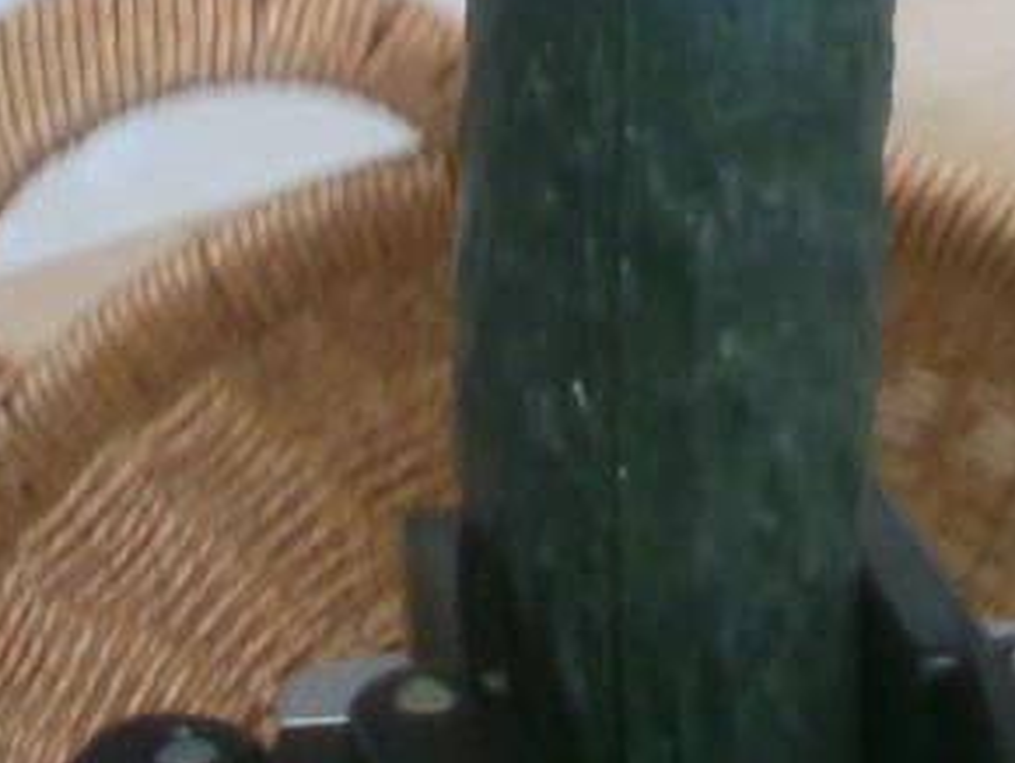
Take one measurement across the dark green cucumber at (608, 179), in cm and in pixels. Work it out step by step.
Actual size ≈ 3.1 cm
Endpoints: (458, 172), (881, 192)
Size in pixels = √((881 − 458)² + (192 − 172)²) = 423 px
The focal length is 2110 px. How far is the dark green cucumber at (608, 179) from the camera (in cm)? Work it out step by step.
Depth = focal length × actual size / size in pixels = 2110 × 3.1 / 423 = 15.5 cm
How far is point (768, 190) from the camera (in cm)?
14.9
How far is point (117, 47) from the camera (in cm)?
29.5
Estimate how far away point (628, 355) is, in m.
0.15
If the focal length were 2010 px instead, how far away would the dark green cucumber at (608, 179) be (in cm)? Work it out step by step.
Depth = focal length × actual size / size in pixels = 2010 × 3.1 / 423 = 14.7 cm
